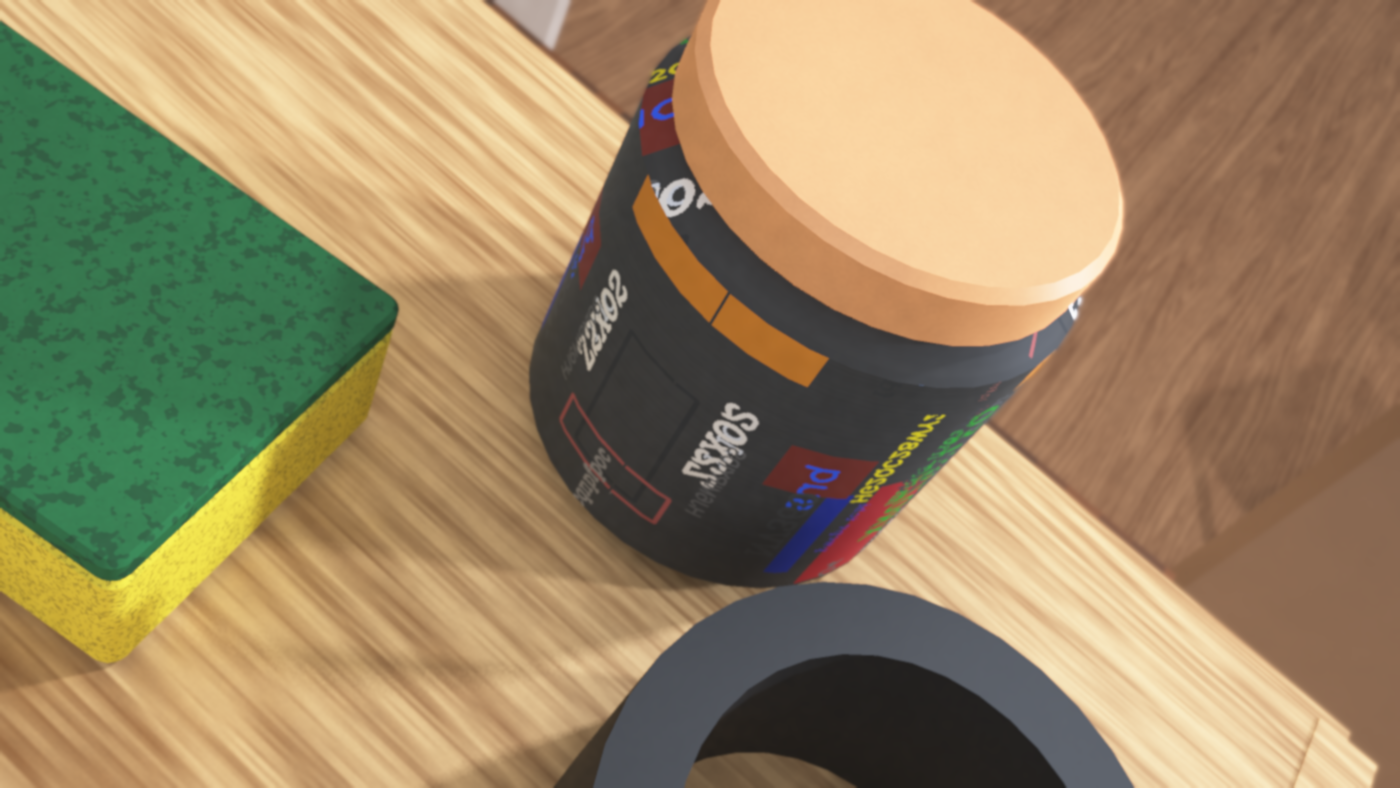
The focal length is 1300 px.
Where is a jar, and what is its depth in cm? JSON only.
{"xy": [816, 278], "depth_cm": 20.5}
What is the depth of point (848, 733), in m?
0.25
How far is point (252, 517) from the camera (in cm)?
23.8
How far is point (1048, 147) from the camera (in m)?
0.23
